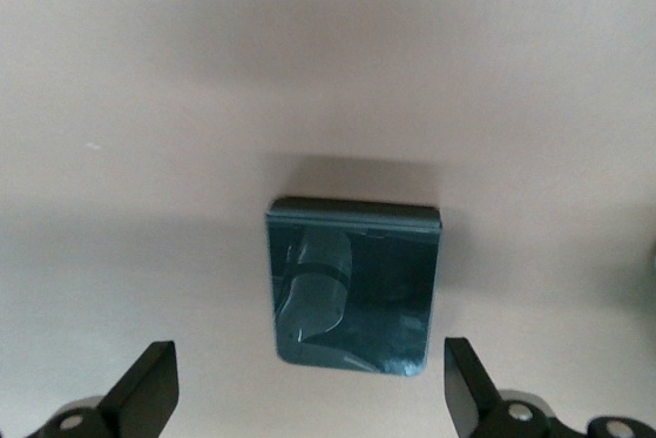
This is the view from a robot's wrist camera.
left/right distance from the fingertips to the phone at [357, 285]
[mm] 18 mm to the right
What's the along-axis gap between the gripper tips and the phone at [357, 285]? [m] 0.03 m
